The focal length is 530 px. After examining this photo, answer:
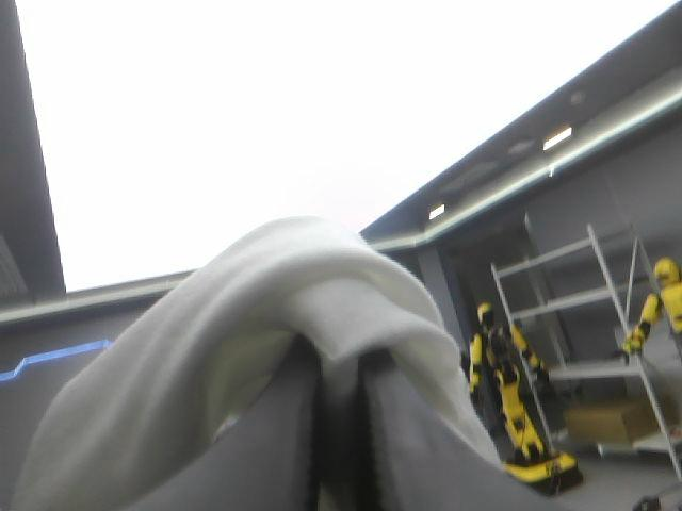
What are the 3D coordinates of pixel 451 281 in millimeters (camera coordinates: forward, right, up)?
(6456, 1399, -645)

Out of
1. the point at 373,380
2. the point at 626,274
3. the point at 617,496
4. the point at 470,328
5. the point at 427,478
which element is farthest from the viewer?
the point at 470,328

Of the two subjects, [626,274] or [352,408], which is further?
[626,274]

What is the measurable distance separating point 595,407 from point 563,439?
439mm

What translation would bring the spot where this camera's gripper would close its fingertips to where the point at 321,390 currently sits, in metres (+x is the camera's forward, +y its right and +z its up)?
(-0.021, -0.005, 0.001)

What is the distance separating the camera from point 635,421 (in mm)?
4055

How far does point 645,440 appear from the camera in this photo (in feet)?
12.990

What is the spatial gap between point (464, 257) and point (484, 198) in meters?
1.083

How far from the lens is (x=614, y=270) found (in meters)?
4.722

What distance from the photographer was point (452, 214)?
5.888m

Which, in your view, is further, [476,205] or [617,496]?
[476,205]

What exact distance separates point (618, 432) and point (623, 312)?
94.1cm

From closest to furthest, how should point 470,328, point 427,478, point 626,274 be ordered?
point 427,478 → point 626,274 → point 470,328

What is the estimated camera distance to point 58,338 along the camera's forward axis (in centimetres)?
485.1

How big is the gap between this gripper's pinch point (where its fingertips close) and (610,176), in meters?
5.343

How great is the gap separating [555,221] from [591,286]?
0.739m

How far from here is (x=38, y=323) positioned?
192.16 inches

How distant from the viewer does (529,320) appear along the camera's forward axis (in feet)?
17.773

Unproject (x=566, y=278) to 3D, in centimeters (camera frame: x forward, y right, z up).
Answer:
(511.2, 220.9, -47.6)

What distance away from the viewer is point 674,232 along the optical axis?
4.334 m

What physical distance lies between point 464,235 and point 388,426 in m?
6.426

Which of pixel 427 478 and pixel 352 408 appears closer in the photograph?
pixel 427 478

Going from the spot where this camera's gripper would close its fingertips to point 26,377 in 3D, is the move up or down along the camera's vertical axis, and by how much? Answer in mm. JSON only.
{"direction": "down", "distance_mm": 1253}

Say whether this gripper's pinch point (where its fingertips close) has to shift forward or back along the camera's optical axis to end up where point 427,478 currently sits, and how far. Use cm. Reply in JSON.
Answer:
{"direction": "back", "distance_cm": 5.5}

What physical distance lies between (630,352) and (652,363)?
1.632 feet

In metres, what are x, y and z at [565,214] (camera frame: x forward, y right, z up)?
(5.192, 2.234, 0.143)

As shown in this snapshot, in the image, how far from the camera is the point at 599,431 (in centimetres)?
425.0
